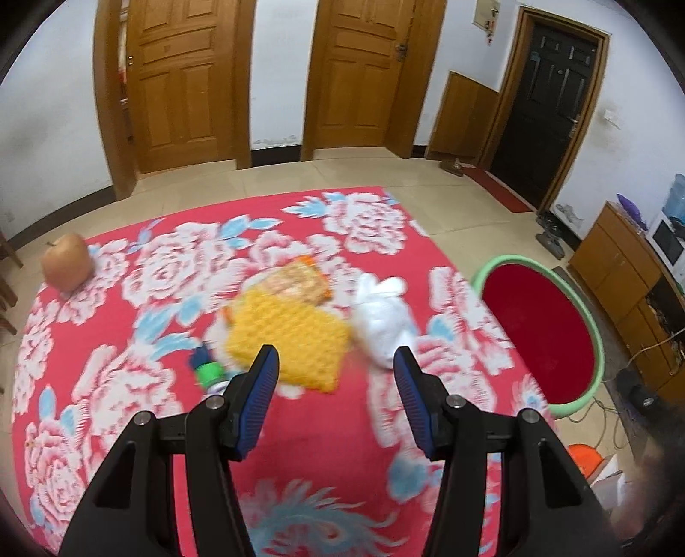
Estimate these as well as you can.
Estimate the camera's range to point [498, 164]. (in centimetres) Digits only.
220.1
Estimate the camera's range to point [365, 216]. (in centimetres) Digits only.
33.4
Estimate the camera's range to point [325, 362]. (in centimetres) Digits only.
17.7
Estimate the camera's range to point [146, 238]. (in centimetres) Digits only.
26.2
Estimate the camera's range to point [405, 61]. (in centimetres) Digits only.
152.2
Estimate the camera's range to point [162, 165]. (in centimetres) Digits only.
148.7
